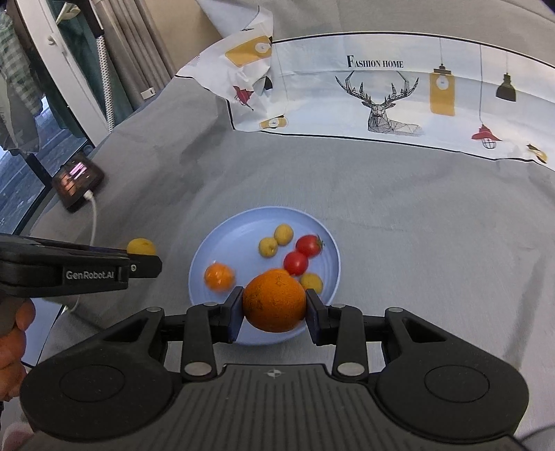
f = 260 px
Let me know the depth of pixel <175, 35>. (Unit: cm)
72 centimeters

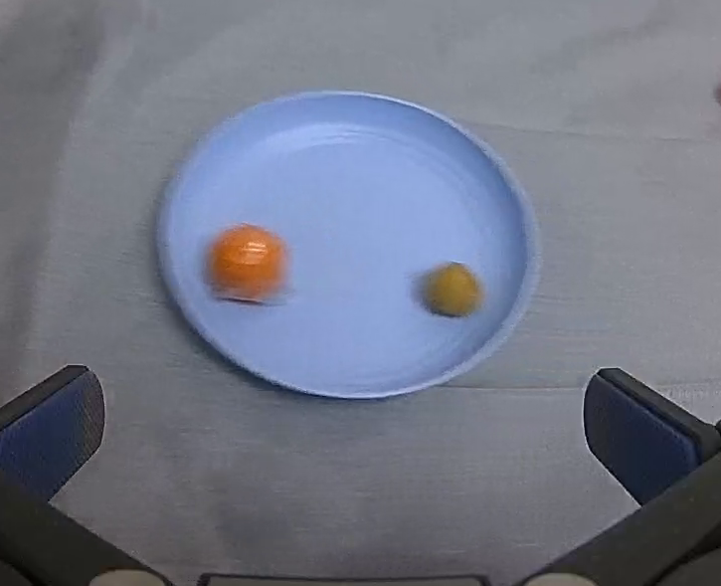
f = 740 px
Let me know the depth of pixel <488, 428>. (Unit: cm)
36 centimeters

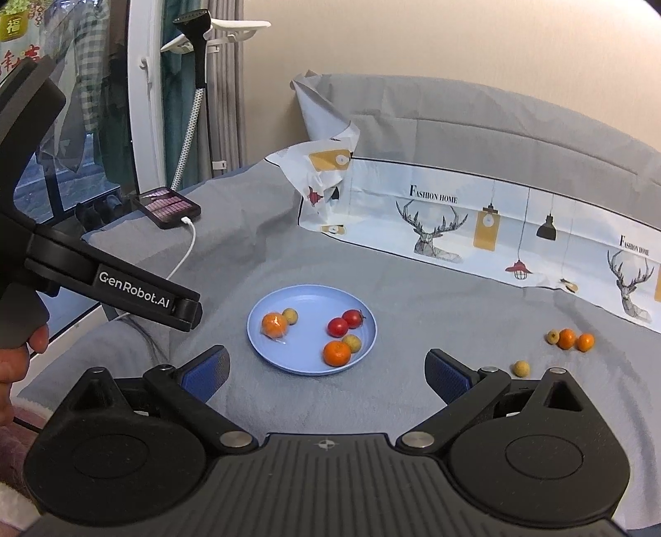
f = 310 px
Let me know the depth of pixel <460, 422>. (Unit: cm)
6 centimeters

